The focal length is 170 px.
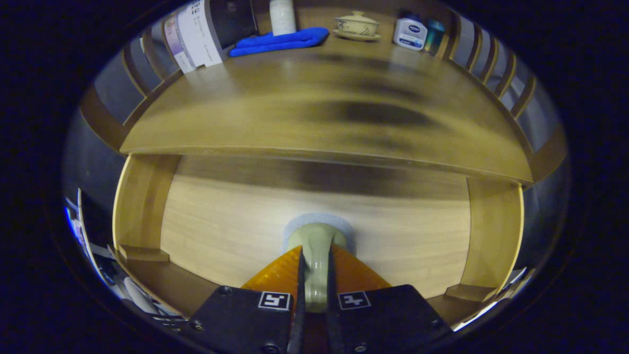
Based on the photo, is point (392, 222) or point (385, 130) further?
point (392, 222)

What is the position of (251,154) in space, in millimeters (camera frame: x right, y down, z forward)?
(-38, -16, 97)

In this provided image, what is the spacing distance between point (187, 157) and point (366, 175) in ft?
0.94

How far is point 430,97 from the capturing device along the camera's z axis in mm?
115

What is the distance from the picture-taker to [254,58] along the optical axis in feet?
0.52

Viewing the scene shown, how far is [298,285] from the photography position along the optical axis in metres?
0.07

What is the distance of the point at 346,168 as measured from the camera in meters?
0.20

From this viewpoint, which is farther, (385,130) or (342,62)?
(342,62)

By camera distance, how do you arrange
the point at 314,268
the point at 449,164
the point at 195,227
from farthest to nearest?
the point at 195,227
the point at 314,268
the point at 449,164

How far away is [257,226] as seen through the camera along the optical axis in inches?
7.12

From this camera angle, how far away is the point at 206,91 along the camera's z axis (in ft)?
0.42

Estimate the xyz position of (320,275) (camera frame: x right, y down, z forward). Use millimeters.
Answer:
(4, 81, 102)

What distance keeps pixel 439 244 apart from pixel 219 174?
313 mm

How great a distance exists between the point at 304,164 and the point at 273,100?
0.11 meters

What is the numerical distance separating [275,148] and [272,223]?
0.12 metres

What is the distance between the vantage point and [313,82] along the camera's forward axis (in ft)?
0.39

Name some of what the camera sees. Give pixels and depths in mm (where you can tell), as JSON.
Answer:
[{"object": "white pump bottle", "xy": [282, 13]}, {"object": "lidded cup", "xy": [357, 25]}, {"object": "drawer", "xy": [239, 225], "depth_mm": 182}, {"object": "countertop", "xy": [271, 114], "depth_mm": 104}, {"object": "folded blue cloth", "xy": [282, 41]}, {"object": "white jar", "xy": [409, 33]}]

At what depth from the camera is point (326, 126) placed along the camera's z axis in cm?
9.7
